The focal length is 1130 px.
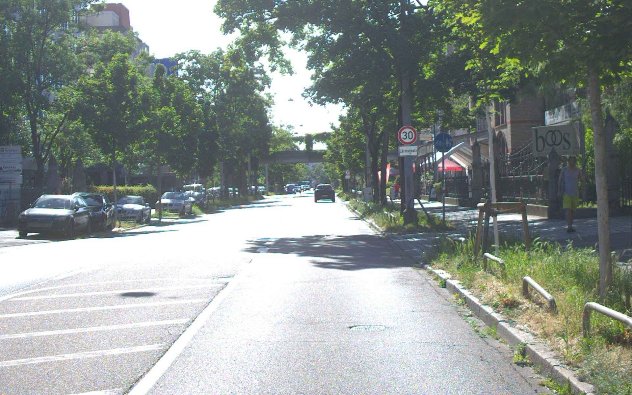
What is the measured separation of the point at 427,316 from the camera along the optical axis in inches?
485

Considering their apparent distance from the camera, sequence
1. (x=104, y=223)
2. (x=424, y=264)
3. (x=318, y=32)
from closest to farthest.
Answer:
(x=424, y=264) → (x=318, y=32) → (x=104, y=223)

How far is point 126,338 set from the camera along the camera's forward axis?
10507 mm

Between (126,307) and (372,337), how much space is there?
359 cm

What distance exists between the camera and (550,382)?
8.39m

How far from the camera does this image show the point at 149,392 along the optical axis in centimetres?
788

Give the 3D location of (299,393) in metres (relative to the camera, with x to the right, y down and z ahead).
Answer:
(-0.10, 1.39, 7.87)

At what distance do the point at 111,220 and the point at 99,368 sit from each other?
35.8 metres

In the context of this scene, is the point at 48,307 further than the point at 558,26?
Yes

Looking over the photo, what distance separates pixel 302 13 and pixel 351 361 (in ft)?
86.3

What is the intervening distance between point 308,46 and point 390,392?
32130 mm

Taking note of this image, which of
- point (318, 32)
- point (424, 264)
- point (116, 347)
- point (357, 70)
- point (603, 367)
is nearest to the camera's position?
point (603, 367)

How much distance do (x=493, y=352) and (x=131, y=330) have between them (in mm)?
3579

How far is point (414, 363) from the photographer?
9.19 metres

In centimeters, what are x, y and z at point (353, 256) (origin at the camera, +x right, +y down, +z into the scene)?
(75, 120, 2171)

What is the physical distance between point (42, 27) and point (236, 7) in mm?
31566

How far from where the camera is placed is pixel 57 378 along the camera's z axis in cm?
849

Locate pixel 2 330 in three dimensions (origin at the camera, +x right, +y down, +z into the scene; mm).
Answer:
(-3081, 1344, 11148)

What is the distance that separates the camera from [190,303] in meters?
13.5

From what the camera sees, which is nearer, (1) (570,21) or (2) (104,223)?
(1) (570,21)

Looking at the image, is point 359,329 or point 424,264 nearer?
point 359,329

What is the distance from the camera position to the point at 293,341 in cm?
1022

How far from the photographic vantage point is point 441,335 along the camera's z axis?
10.8 m
